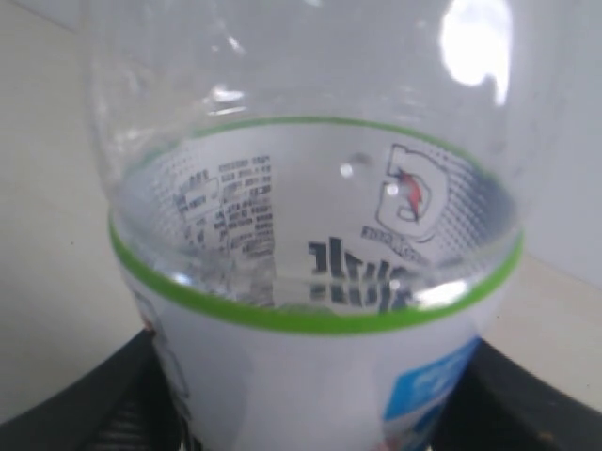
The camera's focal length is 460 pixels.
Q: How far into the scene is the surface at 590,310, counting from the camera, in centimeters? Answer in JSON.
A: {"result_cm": 34.4}
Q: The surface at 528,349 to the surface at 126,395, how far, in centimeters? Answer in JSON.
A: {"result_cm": 27.8}
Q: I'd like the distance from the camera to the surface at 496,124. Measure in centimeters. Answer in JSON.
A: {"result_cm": 34.0}
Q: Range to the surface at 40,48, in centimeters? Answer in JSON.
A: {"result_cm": 41.1}
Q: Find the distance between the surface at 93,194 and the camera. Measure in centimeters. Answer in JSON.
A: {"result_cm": 28.1}
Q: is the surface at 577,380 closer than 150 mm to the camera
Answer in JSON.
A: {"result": false}
